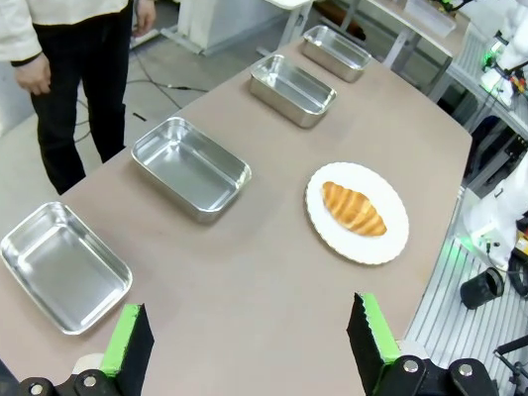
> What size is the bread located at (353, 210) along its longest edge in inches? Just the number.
5.5
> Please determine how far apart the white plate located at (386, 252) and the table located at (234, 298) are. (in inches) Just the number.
11.8
